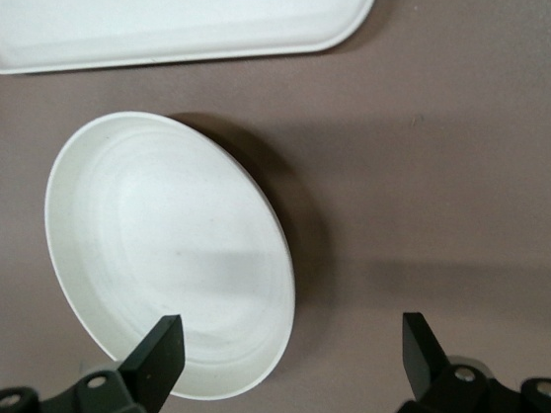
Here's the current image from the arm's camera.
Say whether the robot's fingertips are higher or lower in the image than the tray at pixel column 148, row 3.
lower
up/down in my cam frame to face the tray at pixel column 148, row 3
up
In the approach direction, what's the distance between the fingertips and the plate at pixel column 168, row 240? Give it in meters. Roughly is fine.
0.11
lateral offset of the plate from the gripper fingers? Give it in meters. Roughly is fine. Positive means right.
-0.09
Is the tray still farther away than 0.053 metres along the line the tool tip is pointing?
yes
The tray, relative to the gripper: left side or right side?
left
